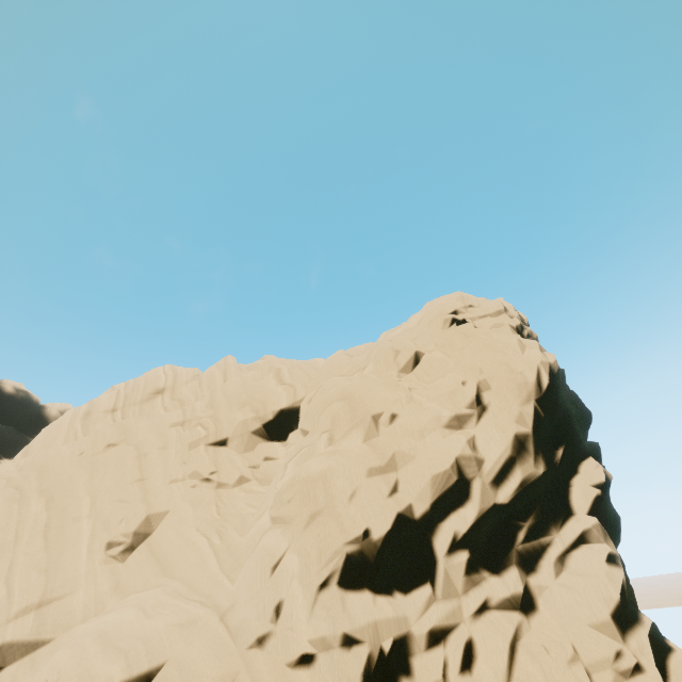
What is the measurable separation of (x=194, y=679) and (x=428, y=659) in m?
5.77

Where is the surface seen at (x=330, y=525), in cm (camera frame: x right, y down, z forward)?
(-30, 549, 1012)

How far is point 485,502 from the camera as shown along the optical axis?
10.6m

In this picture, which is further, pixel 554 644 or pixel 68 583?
pixel 68 583

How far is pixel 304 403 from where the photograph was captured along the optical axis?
1853cm

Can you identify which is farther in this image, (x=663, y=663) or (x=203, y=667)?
(x=663, y=663)

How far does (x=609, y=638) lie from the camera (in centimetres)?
927

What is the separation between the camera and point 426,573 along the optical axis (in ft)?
32.9

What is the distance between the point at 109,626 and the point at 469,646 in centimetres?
986

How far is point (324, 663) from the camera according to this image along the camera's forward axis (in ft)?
27.6

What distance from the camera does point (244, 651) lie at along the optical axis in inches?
345

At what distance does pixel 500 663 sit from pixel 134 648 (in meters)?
9.27

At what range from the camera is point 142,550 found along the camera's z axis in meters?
13.6

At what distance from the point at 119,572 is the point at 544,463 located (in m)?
15.8

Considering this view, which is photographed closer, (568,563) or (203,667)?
(203,667)

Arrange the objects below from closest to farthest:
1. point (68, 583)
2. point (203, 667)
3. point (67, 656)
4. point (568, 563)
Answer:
point (203, 667), point (67, 656), point (568, 563), point (68, 583)

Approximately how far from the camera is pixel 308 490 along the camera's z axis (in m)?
11.1

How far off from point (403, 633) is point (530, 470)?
243 inches

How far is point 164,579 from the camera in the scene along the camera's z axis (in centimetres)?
1191

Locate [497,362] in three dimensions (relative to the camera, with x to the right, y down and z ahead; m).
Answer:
(6.29, 0.88, 13.74)

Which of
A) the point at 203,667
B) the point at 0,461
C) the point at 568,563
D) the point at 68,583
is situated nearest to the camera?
the point at 203,667

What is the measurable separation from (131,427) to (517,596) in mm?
21198

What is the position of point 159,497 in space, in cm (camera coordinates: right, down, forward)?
(-842, 724, 1580)
